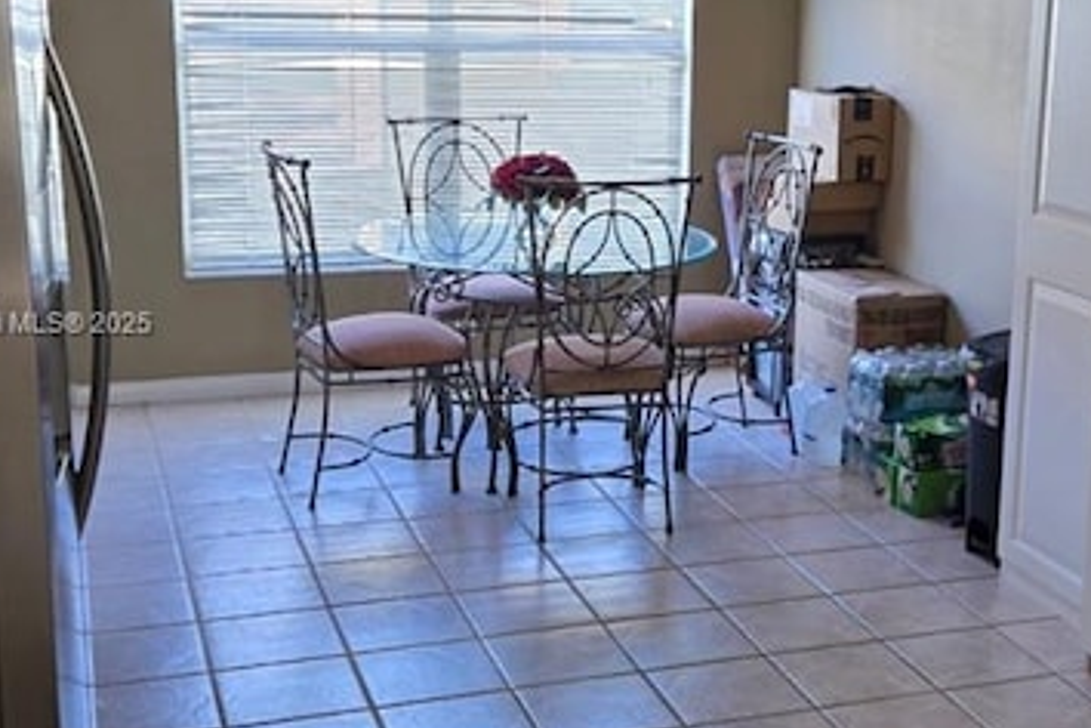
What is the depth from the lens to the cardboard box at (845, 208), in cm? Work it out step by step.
Opposite edges: (806, 209), (883, 209)
Real span parallel to the image plane ≈ 27.8 cm
Span in pixels = 883 - 806 = 77 px
Focal length ≈ 1680 px
Distance from the camera = focal length * real span / span in pixels = 1680 * 27.8 / 77 = 606.5 cm
